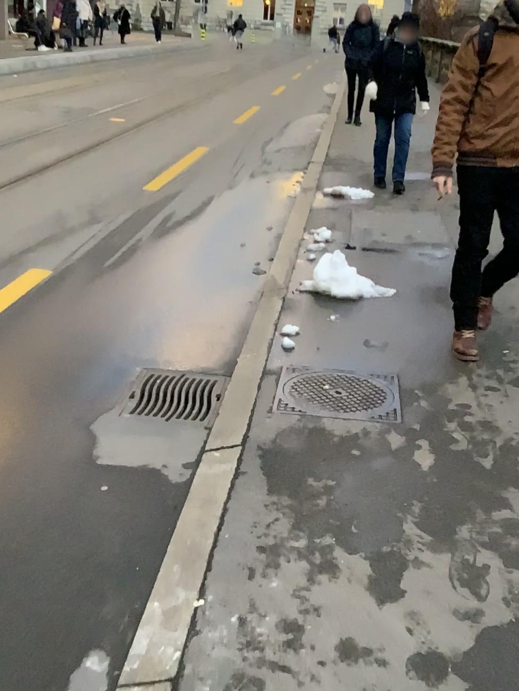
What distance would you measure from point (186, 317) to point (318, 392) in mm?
1316

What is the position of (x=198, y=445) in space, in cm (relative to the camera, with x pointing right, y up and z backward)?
(-23, -38, -326)

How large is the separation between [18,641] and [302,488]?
105cm

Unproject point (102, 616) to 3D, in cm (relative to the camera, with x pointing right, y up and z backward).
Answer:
(-42, -73, -228)

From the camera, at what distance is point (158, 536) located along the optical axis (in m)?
2.65

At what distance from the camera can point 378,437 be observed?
3.23 meters

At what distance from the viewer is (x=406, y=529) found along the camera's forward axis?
8.60 feet

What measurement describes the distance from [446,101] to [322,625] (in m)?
2.51

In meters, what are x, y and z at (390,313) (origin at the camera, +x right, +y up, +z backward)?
(0.71, 0.17, -4.61)

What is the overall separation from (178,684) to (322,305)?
299 centimetres

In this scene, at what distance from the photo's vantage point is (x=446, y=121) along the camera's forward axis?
381cm

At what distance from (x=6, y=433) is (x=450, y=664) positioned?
194 cm

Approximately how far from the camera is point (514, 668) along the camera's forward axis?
2054 mm

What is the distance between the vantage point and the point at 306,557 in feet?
8.08

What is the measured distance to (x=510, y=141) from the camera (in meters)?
3.73

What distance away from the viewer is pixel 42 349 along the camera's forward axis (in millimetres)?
4138

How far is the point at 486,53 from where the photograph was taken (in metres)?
3.71
